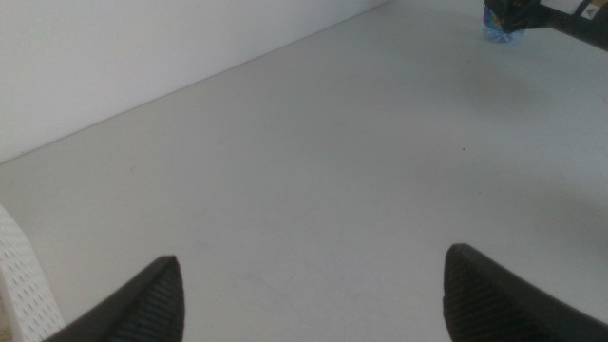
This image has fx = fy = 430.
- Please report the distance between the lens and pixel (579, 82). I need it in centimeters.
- approximately 58.3 centimetres
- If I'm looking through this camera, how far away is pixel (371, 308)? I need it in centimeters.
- approximately 40.4 centimetres
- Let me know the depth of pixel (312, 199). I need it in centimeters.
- approximately 50.2 centimetres
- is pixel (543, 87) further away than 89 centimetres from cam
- no
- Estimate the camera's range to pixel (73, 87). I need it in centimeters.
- approximately 59.1 centimetres
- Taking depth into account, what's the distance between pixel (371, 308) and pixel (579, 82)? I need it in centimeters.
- approximately 43.5 centimetres
